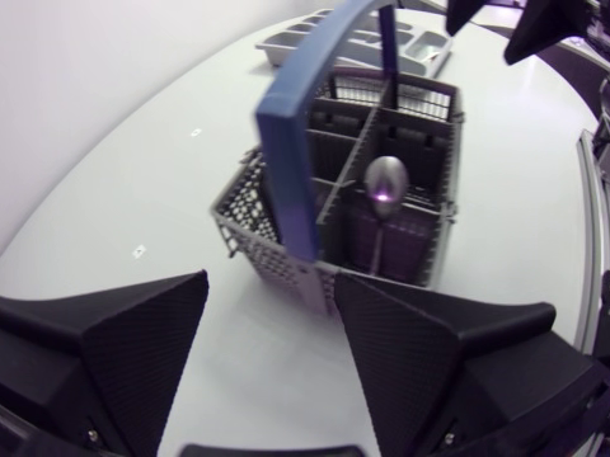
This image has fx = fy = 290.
### Which of the point at [487, 231] and the point at [253, 172] is at the front, depth-wise?
(1) the point at [253, 172] (2) the point at [487, 231]
(1)

### What's the depth to the point at [257, 428]?
(1) 206 mm (2) 110 mm
(1)

### The point at [42, 121] is how far from the point at [333, 125]?
(1) 96 mm (2) 588 mm (3) 175 mm (4) 321 mm
(2)

### Which is further off, the point at [42, 121] or the point at [333, 125]?
(1) the point at [42, 121] (2) the point at [333, 125]
(1)

### Not the pixel distance, the real one: how far is the point at [253, 172] from the point at [247, 36]?
(1) 718 mm (2) 473 mm
(1)

### The point at [247, 36] is how far from the camera?
(1) 707 mm (2) 1305 mm
(1)

### please estimate depth for the point at [33, 144]
(1) 236 mm (2) 380 mm
(2)

